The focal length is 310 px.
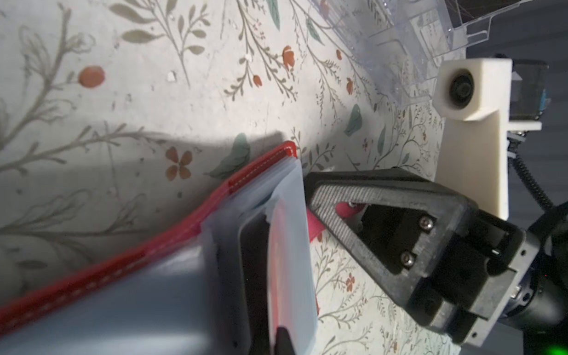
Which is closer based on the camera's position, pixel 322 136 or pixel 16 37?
pixel 16 37

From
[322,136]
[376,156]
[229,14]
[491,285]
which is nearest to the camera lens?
[229,14]

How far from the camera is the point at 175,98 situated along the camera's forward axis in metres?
0.112

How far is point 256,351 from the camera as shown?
0.272 feet

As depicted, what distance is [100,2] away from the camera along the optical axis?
0.294ft

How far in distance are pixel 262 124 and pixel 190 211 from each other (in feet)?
0.181

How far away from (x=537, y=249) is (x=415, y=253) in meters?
0.055

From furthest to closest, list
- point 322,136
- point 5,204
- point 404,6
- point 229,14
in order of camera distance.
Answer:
point 404,6 → point 322,136 → point 229,14 → point 5,204

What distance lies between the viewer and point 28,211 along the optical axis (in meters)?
0.078

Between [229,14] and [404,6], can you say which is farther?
[404,6]

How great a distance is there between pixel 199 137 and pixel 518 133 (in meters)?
0.176

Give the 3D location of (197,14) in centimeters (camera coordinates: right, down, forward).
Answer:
(-3.4, -6.0, 11.8)

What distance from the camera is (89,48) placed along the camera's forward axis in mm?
88

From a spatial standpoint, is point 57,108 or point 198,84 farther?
point 198,84

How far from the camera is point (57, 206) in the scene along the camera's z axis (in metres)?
0.083

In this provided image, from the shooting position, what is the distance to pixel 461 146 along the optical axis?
0.190 metres

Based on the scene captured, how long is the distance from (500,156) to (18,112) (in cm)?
20.6

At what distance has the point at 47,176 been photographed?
0.265ft

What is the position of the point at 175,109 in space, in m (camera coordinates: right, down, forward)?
(-0.040, -0.024, 0.112)

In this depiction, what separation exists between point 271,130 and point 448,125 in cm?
11.5

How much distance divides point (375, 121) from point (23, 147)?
0.814 feet

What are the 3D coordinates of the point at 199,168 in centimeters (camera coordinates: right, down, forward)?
(-3.4, -0.3, 12.2)

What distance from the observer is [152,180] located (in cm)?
10.6
